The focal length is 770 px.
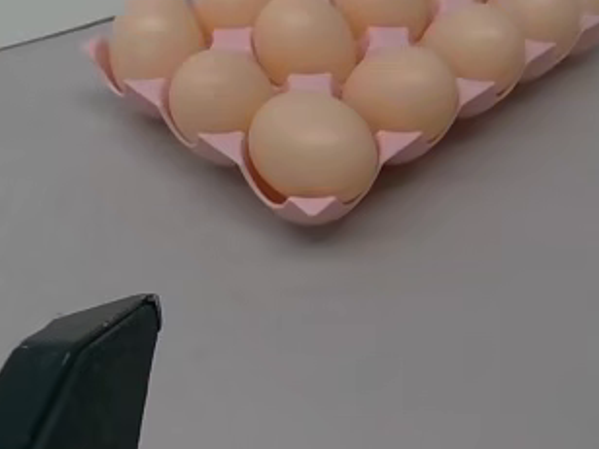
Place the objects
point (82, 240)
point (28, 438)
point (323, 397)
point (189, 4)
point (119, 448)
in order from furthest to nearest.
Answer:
1. point (189, 4)
2. point (82, 240)
3. point (323, 397)
4. point (119, 448)
5. point (28, 438)

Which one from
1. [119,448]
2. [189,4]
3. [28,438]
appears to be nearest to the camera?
[28,438]

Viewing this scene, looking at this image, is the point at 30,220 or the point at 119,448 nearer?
the point at 119,448

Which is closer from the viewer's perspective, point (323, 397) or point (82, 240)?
point (323, 397)

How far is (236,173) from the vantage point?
0.987 feet

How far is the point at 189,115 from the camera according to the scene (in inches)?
10.86

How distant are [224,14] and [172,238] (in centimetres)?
10.0

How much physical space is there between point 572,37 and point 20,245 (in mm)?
237

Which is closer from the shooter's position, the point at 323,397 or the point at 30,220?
the point at 323,397

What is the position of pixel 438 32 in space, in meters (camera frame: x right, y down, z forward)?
(0.055, -0.076, 0.305)

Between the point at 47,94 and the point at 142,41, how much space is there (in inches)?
2.26

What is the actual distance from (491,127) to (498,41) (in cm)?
4.4

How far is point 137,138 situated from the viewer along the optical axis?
314mm

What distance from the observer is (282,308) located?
0.252 m

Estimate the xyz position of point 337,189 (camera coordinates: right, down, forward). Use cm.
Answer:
(1.3, -1.1, 25.9)

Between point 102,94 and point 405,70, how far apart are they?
134 millimetres

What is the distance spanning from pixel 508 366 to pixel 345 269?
0.065 meters

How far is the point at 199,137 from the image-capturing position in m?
0.277

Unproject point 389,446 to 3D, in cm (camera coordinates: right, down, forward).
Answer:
(2.6, 6.3, 21.2)

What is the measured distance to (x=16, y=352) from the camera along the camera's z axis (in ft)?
0.250

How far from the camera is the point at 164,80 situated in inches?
11.58

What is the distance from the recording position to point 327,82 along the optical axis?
293 mm

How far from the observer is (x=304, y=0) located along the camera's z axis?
306 mm
